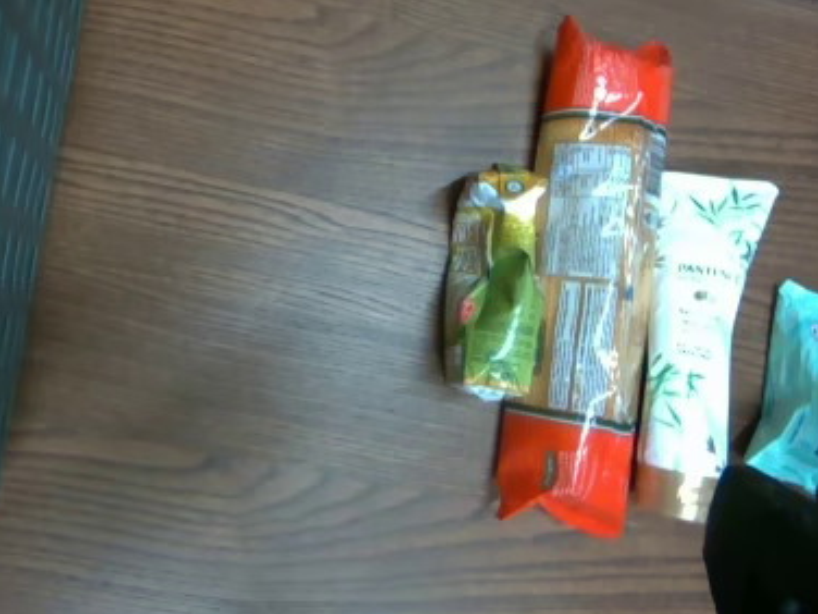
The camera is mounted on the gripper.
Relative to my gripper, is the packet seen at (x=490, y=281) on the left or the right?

Right.

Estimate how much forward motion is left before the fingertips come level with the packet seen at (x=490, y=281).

27.9 centimeters.

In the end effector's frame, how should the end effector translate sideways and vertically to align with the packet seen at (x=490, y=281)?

Right 9.1 centimeters / down 11.8 centimeters.

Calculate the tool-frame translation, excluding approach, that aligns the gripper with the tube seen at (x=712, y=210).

Right 24.1 centimeters / down 9.8 centimeters.

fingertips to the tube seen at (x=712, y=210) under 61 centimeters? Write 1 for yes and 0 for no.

1

